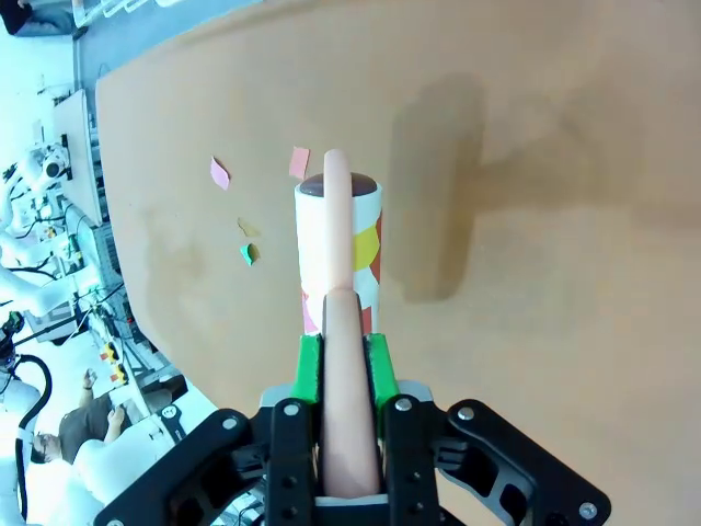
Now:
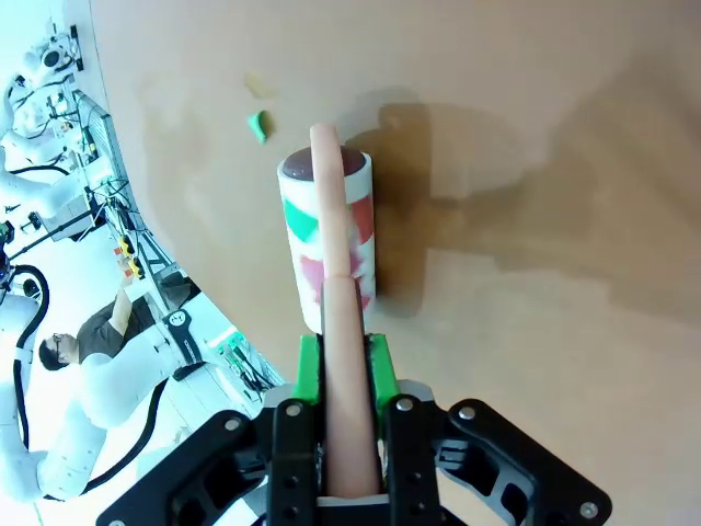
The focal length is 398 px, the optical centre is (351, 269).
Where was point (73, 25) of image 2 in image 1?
[64, 134]
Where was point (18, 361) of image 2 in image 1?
[19, 439]
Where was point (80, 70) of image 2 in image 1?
[69, 179]
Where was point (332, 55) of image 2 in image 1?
[293, 213]
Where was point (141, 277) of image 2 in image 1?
[125, 383]
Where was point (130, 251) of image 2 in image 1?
[116, 357]
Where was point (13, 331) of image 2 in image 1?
[16, 413]
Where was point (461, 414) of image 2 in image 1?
on the gripper
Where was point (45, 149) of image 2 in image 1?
[33, 251]
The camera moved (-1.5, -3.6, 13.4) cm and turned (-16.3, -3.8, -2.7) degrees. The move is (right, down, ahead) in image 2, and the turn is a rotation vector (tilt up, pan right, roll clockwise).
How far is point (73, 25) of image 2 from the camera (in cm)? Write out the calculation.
Match in image 1: (64, 134)
Lens distortion: too large to triangulate
Depth by eye ≈ 127.5 cm
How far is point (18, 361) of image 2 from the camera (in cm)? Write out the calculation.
Match in image 1: (19, 439)
Lens distortion: too large to triangulate
Depth by eye ≈ 65.3 cm
